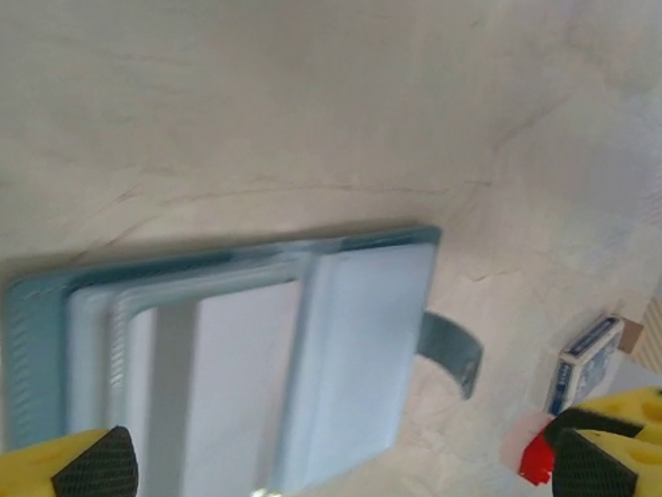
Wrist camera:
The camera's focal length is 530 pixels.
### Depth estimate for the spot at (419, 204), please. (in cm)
Around 21.4 cm.

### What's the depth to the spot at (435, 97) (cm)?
19.6 cm, roughly.

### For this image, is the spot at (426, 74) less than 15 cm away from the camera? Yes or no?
no

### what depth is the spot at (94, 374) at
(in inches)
Depth: 5.0 in.

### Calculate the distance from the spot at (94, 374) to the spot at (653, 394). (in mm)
Looks like 168 mm.

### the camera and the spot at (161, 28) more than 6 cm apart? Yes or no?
yes

